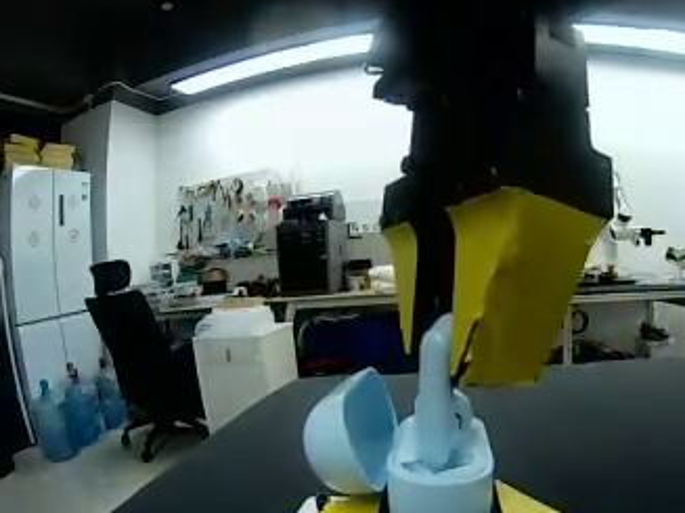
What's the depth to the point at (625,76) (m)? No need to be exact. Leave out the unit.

2.7

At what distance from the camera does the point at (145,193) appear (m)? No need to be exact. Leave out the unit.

3.7

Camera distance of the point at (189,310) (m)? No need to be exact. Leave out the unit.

2.9

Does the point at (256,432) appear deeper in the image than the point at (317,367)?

no

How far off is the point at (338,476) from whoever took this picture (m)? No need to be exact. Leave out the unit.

0.1

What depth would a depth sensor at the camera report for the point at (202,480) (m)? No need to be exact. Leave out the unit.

0.4

